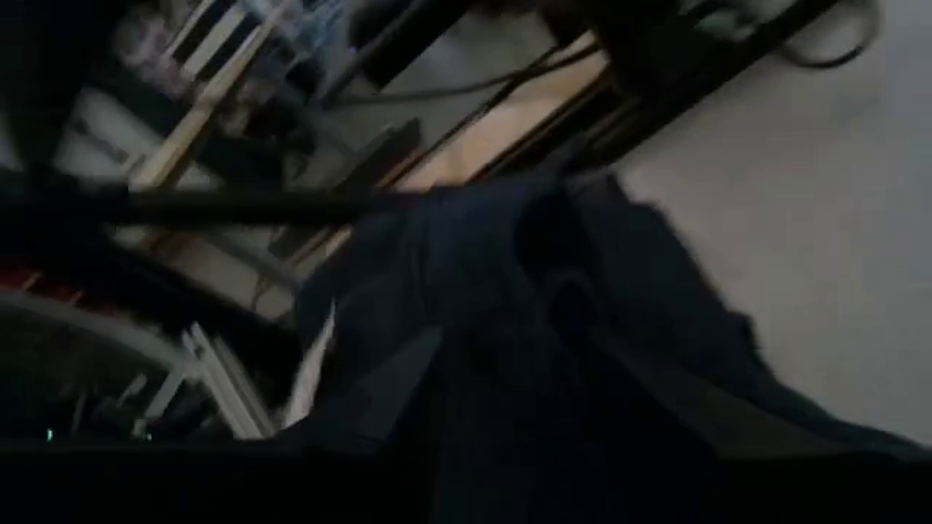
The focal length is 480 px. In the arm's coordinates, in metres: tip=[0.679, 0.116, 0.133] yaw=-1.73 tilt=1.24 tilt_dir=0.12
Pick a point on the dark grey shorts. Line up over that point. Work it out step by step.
Dark grey shorts: pixel (510, 313)
Spot straight below the gripper: (520, 350)
Gap right in the image ≈ 0.001 m
Gap up in the image ≈ 0.008 m
Image right, in the arm's axes = (cos(yaw), sin(yaw)) = (cos(-1.73), sin(-1.73)) = (-0.159, -0.987)
Image up, in the arm's axes = (-sin(yaw), cos(yaw)) = (0.987, -0.159)
Move = gap right * image right + gap up * image up = 0.001 * (-0.159, -0.987) + 0.008 * (0.987, -0.159) = (0.008, -0.002) m
Goal = tip + move = (0.679, 0.116) + (0.008, -0.002) = (0.687, 0.114) m
Length of the move = sqrt(0.008^2 + (-0.002)^2) = 0.008 m
Already lined up (within 0.02 m)? 0.008 < 0.02, so yes
